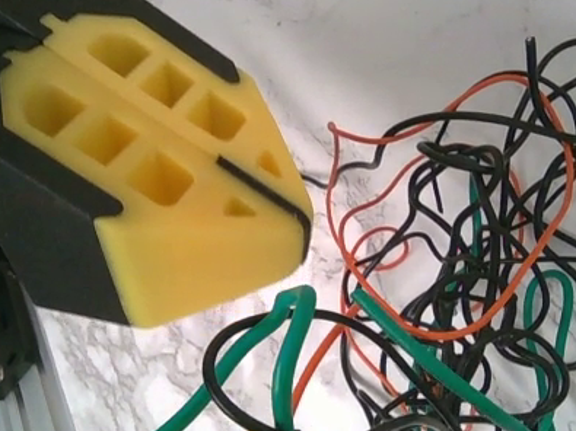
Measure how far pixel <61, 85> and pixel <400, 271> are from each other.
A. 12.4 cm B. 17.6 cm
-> B.
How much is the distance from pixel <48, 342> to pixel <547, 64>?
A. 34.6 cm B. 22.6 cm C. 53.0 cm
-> A.
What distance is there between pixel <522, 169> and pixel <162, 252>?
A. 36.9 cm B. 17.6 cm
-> B.
